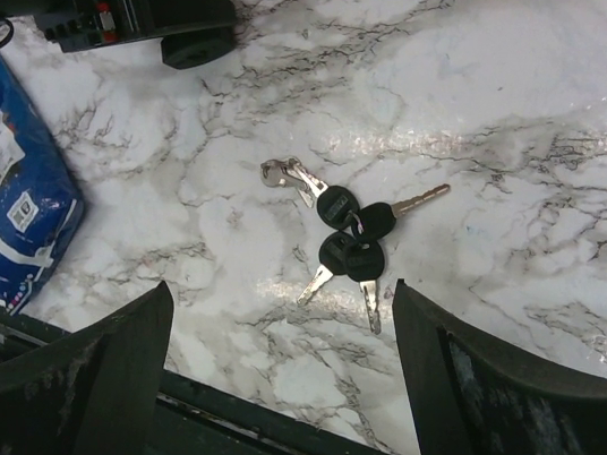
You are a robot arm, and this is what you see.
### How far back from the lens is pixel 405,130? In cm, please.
27.6 centimeters

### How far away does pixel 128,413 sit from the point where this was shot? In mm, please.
109 millimeters

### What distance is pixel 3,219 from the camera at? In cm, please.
40.0 centimeters

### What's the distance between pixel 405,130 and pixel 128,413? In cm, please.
22.5 centimeters

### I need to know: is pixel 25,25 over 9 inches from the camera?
yes

